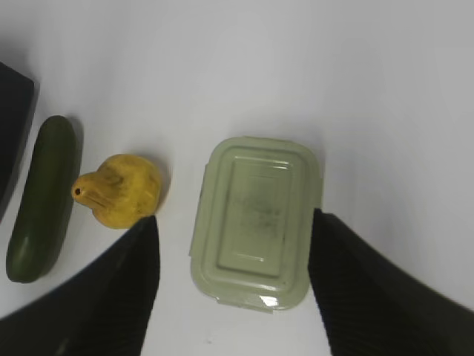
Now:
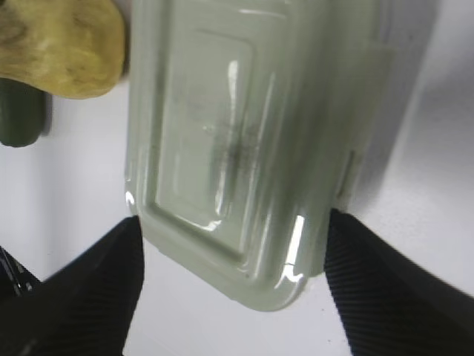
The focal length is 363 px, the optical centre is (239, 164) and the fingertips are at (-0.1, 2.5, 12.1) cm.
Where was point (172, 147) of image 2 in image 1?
[233, 229]
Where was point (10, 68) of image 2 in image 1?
[104, 200]
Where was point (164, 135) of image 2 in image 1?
[227, 223]
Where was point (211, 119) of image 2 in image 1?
[256, 210]
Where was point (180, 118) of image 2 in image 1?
[238, 213]
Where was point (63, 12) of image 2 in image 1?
[145, 172]
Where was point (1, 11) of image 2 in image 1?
[106, 169]
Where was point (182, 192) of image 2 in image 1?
[240, 251]
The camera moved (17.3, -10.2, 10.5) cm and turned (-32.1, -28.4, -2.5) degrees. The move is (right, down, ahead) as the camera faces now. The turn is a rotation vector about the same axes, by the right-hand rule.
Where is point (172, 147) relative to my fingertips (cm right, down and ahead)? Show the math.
Match in image 1: (233, 229)
Lens distortion: small
Corrected for the turn = (233, 229) rotated by (32.1, 28.4, 2.5) degrees = (441, 12)
Shift in x = 441 - 172 = 269 px
Pixels from centre = 441 - 239 = 202 px
Depth = (focal length * move right - pixels from centre * move ahead) / shift = (363 * 17.3 - 202 * 10.5) / 269 = (6279.9 - 2121) / 269 = 4158.9 / 269 = 15.5 cm
Right of the camera = (x - centre x) * depth / focal length = (172 - 239) * 15.5 / 363 = -2.9 cm
Down from the camera = (y - centre y) * depth / focal length = (147 - 164) * 15.5 / 363 = -0.7 cm
Offset = (right, down, depth) - fingertips = (-2.9, -0.7, 15.5) - (-0.1, 2.5, 12.1) = (-2.8, -3.2, 3.4) cm
Is that point where the fingertips would close? no
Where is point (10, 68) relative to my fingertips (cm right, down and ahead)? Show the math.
Match in image 1: (104, 200)
Lens distortion: small
Corrected for the turn = (104, 200) rotated by (32.1, 28.4, 2.5) degrees = (294, -19)
Shift in x = 294 - 10 = 284 px
Pixels from centre = 294 - 239 = 55 px
Depth = (focal length * move right - pixels from centre * move ahead) / shift = (363 * 17.3 - 55 * 10.5) / 284 = (6279.9 - 577.5) / 284 = 5702.4 / 284 = 20.1 cm
Right of the camera = (x - centre x) * depth / focal length = (10 - 239) * 20.1 / 363 = -12.7 cm
Down from the camera = (y - centre y) * depth / focal length = (68 - 164) * 20.1 / 363 = -5.3 cm
Offset = (right, down, depth) - fingertips = (-12.7, -5.3, 20.1) - (-0.1, 2.5, 12.1) = (-12.6, -7.8, 8.0) cm
Is that point where the fingertips would close? no
